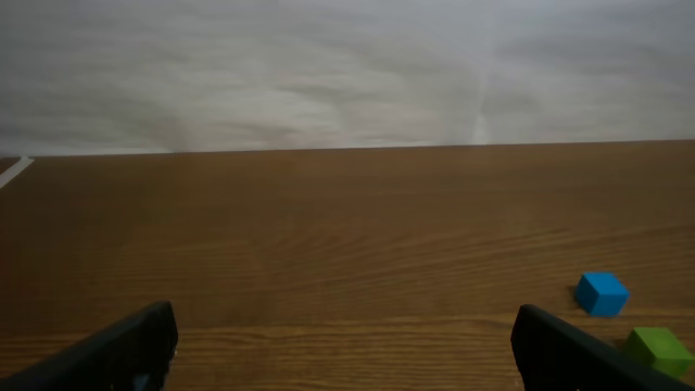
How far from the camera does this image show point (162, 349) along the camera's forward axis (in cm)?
9.3

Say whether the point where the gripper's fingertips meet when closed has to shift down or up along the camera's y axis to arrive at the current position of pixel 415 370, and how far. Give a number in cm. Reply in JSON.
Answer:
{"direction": "down", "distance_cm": 9.8}

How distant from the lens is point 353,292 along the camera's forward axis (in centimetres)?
33.7

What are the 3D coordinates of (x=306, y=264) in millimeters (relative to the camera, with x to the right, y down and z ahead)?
(-35, 72, 373)

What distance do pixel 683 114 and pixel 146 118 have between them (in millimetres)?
948

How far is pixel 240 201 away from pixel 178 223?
0.08 meters

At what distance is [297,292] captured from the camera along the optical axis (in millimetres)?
339

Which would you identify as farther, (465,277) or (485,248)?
(485,248)

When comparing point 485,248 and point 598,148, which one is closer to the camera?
point 485,248

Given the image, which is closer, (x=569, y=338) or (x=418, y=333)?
(x=569, y=338)

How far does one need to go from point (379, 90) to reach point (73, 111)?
0.52 metres

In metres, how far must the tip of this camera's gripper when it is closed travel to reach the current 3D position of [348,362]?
0.20

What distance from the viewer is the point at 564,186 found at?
507mm

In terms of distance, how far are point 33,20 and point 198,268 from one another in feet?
1.56

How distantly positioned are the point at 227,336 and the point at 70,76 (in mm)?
529

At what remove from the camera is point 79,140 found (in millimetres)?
615

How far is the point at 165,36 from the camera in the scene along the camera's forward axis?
53.8cm

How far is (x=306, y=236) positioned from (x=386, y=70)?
32.1cm

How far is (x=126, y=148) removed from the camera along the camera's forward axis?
24.73 inches

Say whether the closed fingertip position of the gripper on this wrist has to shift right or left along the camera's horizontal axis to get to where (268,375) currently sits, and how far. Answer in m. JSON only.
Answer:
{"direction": "left", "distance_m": 0.054}

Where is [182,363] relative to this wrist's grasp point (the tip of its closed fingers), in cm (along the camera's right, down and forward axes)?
(-12.5, 9.7, 18.1)

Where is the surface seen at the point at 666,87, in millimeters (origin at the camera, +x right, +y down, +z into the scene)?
(559, -186, 598)

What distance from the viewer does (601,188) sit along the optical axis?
0.50 meters

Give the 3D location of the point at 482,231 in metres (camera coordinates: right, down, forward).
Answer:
(0.170, 0.042, 0.418)

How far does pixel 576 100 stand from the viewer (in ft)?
1.99

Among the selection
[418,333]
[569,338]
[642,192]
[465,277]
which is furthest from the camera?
[642,192]

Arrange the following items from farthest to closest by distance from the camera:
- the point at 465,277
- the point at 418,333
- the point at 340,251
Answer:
the point at 340,251
the point at 465,277
the point at 418,333
